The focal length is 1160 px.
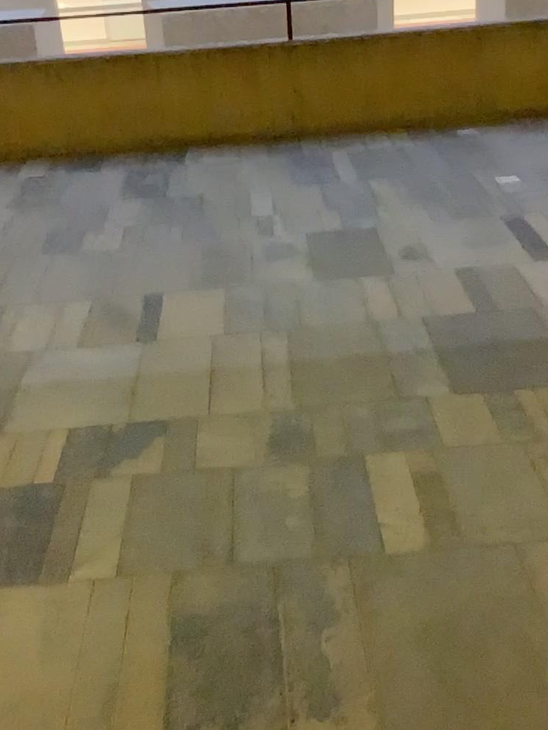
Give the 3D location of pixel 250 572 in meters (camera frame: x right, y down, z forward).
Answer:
(-0.05, 0.44, 2.44)

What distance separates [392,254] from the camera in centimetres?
432

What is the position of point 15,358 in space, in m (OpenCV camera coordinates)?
(-0.81, -0.02, 3.66)

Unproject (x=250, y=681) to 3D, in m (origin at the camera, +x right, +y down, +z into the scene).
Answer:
(-0.04, 0.57, 2.10)

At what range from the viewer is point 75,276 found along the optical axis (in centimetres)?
436

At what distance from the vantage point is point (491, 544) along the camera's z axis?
2.46m

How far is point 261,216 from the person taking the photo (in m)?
4.95

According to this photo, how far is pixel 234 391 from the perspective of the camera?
329 centimetres

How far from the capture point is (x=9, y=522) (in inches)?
107

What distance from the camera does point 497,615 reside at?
7.30 feet

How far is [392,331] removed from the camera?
362 cm

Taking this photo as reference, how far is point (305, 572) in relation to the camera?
242cm
